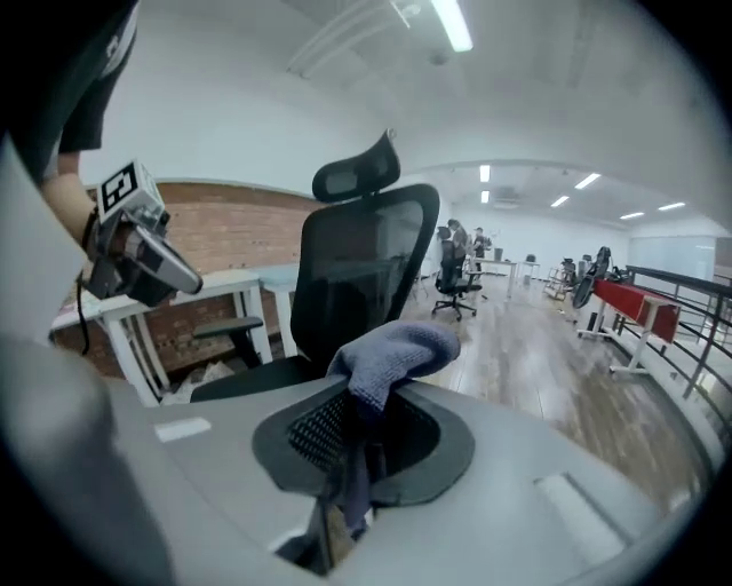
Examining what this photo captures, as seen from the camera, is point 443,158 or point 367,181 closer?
point 367,181

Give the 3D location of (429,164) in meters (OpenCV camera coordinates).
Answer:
(0.853, -1.777, 1.987)

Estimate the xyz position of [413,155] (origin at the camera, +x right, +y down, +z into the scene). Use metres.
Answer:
(0.663, -1.992, 2.065)

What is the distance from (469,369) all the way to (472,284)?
1262mm

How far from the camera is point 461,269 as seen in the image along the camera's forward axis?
82.47 inches

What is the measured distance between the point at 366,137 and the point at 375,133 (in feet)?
0.95

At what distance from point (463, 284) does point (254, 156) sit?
2519 mm

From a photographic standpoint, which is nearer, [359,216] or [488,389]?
[359,216]

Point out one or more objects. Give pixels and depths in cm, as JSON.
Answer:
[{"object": "blue cloth", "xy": [394, 342], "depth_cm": 9.9}, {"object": "brick wall", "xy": [217, 223], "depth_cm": 100.6}]

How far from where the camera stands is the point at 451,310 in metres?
2.41

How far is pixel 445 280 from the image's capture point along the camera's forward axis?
6.804 feet

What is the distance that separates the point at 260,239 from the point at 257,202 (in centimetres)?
32.4

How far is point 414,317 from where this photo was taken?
7.212 ft

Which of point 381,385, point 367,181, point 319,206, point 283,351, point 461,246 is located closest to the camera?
point 381,385

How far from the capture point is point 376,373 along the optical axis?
85 mm

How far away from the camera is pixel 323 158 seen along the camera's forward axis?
58.92 inches

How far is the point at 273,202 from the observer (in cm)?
132.9

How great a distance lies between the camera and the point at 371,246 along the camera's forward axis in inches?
16.13
